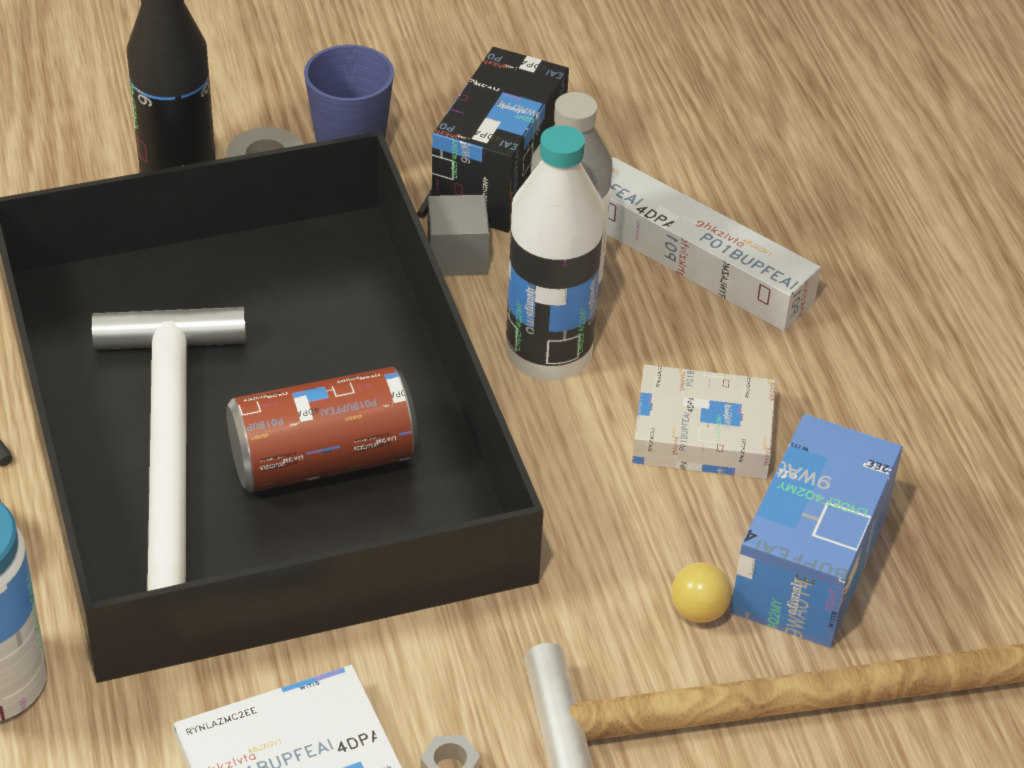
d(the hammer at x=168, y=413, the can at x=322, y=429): 0.12 metres
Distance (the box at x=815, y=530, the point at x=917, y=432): 0.20 metres
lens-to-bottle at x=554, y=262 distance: 1.58 metres
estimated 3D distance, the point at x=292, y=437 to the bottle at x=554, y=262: 0.22 metres
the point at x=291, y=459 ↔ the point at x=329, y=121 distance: 0.33 metres
